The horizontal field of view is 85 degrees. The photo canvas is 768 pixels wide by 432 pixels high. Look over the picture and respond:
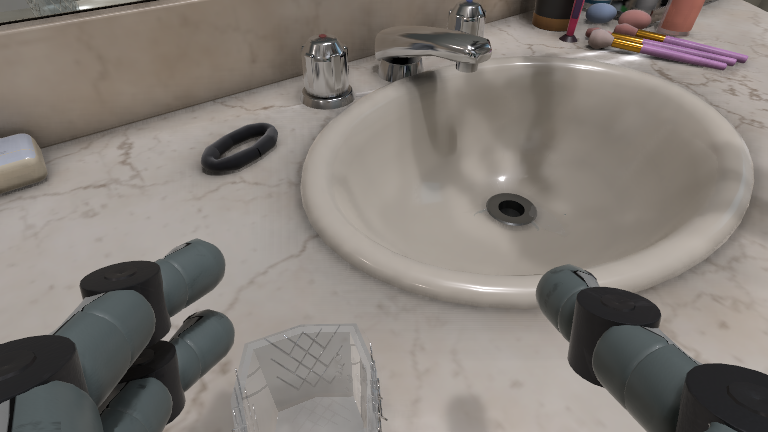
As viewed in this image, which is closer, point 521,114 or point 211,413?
point 211,413

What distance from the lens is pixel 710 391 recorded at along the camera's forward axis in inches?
2.84

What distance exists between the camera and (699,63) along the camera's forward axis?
0.529m

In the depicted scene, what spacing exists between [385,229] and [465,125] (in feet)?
0.671

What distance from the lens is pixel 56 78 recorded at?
35.9 centimetres

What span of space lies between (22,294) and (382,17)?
0.461 meters

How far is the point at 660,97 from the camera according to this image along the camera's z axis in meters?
0.472

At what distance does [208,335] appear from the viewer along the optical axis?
118 millimetres

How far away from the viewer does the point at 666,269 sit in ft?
0.881

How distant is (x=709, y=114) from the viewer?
1.384 feet

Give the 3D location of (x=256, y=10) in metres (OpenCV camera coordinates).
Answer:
(-0.131, -0.212, 0.430)

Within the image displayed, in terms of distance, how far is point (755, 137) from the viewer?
1.328ft

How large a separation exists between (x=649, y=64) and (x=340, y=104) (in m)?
0.407

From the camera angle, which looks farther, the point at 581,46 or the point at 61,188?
the point at 581,46

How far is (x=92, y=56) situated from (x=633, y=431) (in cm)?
47.7

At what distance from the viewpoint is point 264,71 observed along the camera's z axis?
47.1 centimetres

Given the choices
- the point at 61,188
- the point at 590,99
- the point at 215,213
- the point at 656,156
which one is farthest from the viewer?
the point at 590,99

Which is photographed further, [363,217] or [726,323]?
[363,217]

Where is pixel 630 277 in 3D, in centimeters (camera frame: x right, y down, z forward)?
(15.5, 3.9, 26.2)

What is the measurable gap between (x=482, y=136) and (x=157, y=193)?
38.5 cm

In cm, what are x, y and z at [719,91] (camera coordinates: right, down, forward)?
(38.6, -14.3, 48.0)

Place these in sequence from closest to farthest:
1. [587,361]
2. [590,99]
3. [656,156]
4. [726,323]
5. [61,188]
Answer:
[587,361], [726,323], [61,188], [656,156], [590,99]

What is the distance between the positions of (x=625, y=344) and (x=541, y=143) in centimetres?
50.5
